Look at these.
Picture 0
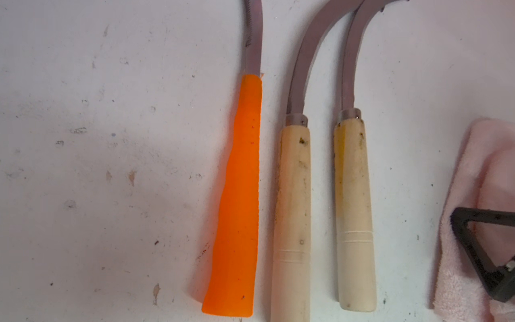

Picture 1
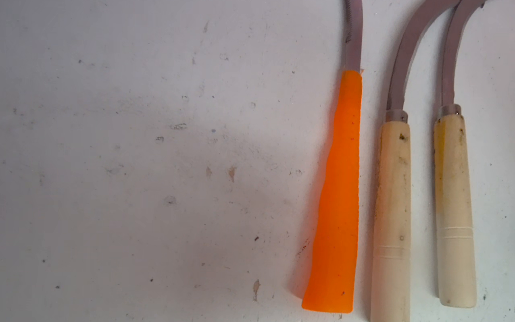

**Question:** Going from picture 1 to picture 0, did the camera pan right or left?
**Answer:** right

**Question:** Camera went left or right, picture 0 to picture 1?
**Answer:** left

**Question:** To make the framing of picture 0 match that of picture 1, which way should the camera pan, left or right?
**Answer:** left

